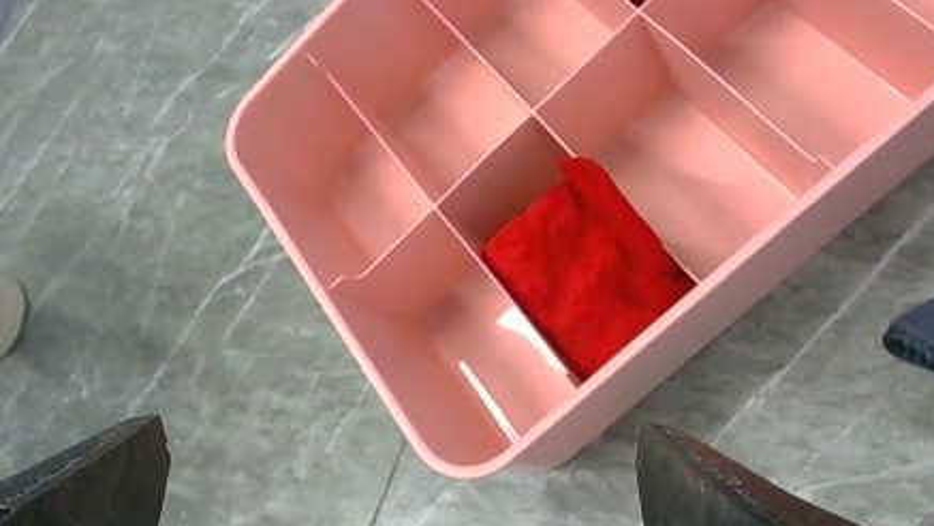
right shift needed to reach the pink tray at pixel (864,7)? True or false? True.
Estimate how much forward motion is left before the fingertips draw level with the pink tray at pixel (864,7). 22.2 centimetres.
